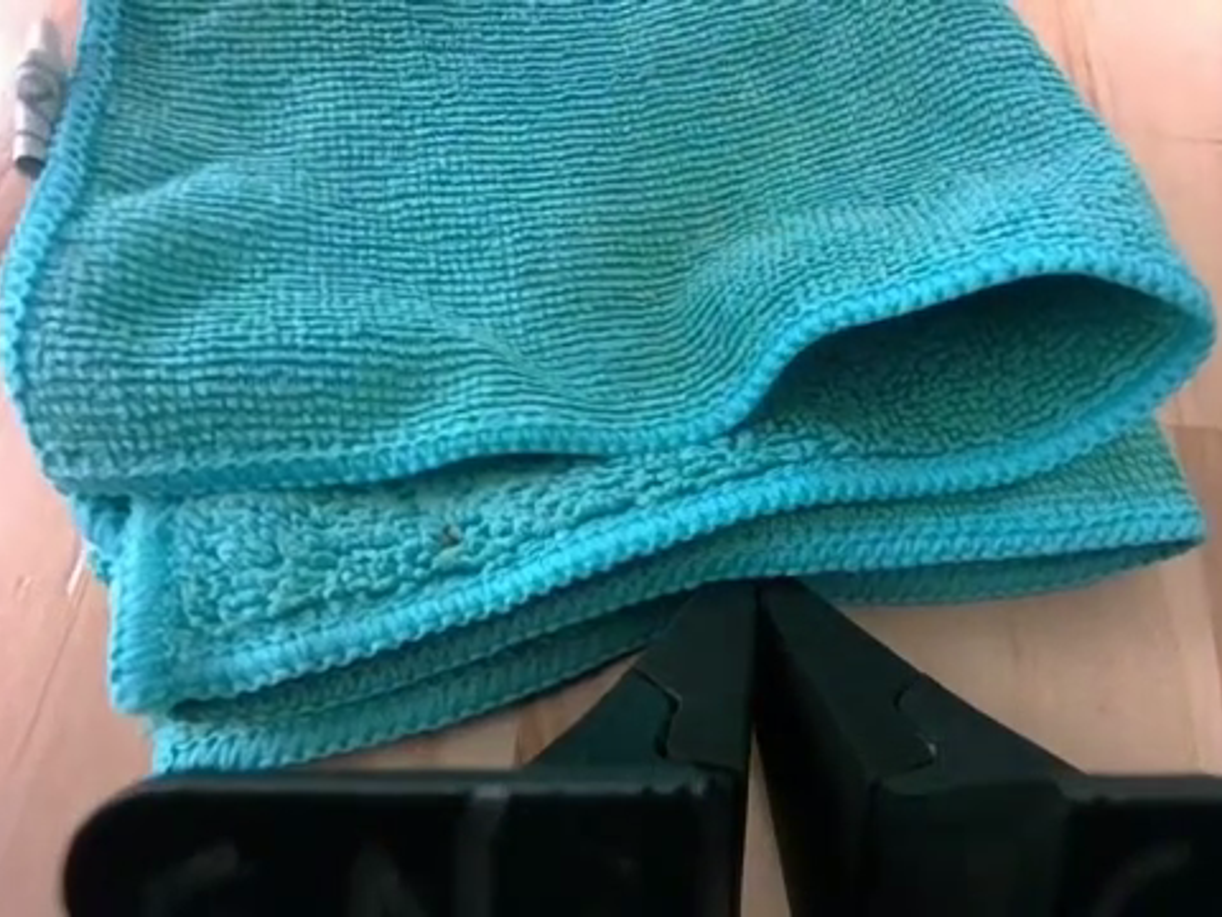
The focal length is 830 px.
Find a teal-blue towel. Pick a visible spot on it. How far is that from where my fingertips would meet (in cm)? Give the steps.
Where the fingertips would meet: at (764, 610), depth ~ 11.0 cm
Teal-blue towel: at (548, 309), depth ~ 10.8 cm
Forward = object depth - fingertip depth = 10.8 - 11.0 = -0.2 cm
Right of the fingertips ~ -2.8 cm
Down from the fingertips ~ -4.0 cm
Straight-line distance = sqrt(forward**2 + right**2 + down**2) = sqrt((-0.2)**2 + (-2.8)**2 + (-4.0)**2) = 4.9 cm
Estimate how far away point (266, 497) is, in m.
0.09
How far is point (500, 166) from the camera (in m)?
0.12
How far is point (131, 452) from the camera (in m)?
0.09
